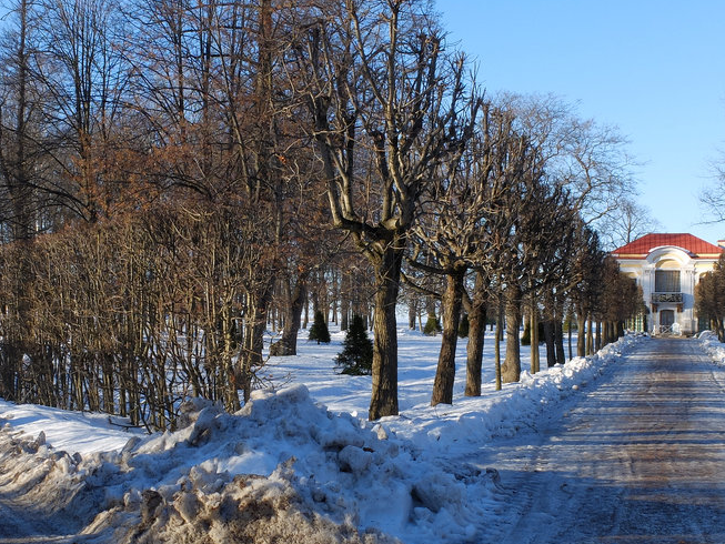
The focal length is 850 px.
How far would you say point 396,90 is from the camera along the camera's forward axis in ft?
43.4

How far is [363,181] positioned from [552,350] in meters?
20.2

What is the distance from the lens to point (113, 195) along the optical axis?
21.6m

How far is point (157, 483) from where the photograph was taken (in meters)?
6.88

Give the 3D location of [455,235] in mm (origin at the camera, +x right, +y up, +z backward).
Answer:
(1676, 641, -15790)

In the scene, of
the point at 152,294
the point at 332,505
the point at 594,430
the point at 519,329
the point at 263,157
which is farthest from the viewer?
the point at 519,329

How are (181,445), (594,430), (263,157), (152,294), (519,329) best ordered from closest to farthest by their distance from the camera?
(181,445) < (152,294) < (594,430) < (263,157) < (519,329)

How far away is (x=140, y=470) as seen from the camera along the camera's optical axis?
716 cm

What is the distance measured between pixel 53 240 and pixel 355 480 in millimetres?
9242

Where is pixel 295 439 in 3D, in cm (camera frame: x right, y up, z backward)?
(-57, -144, -720)

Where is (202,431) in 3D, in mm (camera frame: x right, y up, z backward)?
(-1441, -1434, -7483)

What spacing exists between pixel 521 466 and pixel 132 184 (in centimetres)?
1328

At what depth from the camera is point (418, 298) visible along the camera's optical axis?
59764 mm

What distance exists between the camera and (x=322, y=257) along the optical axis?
892 inches

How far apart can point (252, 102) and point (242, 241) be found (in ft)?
32.9

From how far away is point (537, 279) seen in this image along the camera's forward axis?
23.5m

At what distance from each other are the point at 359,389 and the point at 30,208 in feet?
39.1

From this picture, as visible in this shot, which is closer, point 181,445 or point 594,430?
point 181,445

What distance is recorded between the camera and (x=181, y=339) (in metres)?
12.0

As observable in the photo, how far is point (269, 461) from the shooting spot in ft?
21.6

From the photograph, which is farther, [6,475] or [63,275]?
[63,275]

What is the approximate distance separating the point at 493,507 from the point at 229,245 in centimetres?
496

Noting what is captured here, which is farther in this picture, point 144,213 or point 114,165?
point 114,165
